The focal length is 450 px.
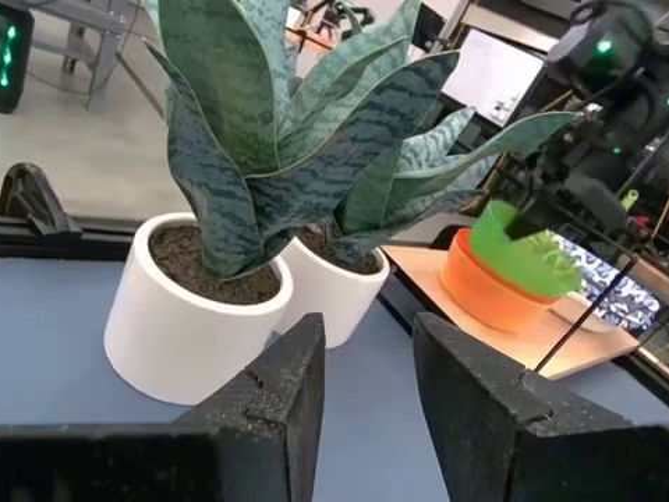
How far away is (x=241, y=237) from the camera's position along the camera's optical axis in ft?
0.706

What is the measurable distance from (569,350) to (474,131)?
298.9 cm

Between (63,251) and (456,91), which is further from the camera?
(456,91)

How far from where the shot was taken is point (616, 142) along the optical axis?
0.389 m

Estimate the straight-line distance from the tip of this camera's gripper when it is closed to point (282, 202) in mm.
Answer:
106

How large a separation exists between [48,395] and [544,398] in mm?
234

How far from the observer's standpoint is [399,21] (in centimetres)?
22.3

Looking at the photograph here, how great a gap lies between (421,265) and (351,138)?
0.305 meters

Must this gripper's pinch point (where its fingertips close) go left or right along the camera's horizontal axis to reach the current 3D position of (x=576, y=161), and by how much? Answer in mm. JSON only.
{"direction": "right", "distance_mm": 202}

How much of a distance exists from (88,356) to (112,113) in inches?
95.80

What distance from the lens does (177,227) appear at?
0.263m

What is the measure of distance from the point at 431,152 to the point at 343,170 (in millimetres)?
136

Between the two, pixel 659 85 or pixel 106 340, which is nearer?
pixel 106 340

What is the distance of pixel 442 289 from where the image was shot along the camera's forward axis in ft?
1.404

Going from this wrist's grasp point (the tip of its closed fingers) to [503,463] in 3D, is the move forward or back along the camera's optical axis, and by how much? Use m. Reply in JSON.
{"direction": "back", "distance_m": 0.046}

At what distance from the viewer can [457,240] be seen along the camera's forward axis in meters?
0.431

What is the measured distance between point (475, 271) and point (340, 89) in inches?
9.89

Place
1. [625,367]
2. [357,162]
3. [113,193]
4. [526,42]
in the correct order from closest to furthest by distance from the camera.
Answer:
[357,162], [625,367], [113,193], [526,42]

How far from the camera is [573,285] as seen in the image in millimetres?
400

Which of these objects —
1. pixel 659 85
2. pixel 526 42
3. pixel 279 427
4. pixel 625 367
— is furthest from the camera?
pixel 526 42

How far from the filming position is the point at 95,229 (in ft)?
1.009

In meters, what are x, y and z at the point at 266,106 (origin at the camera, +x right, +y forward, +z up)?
(-0.027, 0.178, 0.057)

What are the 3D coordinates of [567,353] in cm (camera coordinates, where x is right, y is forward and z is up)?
(22.8, 44.0, -10.0)

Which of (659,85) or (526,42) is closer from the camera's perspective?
(659,85)

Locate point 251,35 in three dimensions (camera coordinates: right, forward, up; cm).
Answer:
(-2.9, 15.8, 7.6)

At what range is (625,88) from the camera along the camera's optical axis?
412 millimetres

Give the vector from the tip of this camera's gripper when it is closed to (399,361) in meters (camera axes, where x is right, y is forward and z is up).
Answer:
(0.045, 0.263, -0.072)
